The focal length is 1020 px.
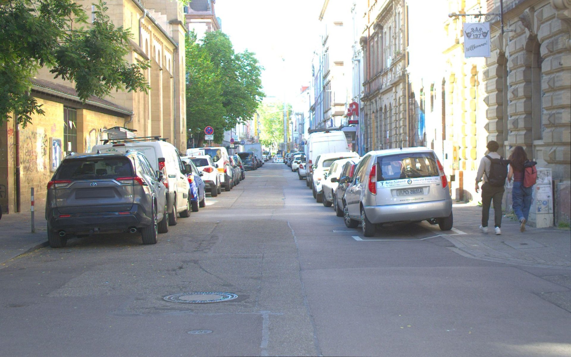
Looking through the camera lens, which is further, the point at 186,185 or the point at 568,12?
the point at 186,185

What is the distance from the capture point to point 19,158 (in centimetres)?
2649

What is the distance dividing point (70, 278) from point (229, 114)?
64.3m

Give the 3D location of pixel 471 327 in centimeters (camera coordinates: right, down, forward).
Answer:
(163, 131, 886)

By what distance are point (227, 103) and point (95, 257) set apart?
2451 inches

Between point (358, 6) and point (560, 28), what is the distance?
5552cm

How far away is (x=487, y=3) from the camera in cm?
2707

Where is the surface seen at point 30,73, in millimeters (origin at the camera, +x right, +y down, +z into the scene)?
(-5567, -2221, 22374)

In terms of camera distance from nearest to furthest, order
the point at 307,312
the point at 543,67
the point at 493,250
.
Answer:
the point at 307,312 < the point at 493,250 < the point at 543,67

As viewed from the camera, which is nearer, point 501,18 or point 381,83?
point 501,18

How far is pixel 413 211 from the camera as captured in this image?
1860 centimetres

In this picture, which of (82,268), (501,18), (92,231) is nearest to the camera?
(82,268)

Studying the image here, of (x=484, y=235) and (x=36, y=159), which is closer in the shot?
(x=484, y=235)

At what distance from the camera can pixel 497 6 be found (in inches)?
1029

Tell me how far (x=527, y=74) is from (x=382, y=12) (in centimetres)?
3469

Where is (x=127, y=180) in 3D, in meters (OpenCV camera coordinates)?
(-2.61, 0.09, 17.06)

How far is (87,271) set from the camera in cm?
1361

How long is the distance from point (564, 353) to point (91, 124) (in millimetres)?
30409

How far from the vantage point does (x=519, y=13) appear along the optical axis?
2240cm

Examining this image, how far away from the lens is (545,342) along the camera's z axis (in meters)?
8.24

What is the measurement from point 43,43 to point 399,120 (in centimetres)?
3209

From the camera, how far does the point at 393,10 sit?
48.3m

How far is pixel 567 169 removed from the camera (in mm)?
18995
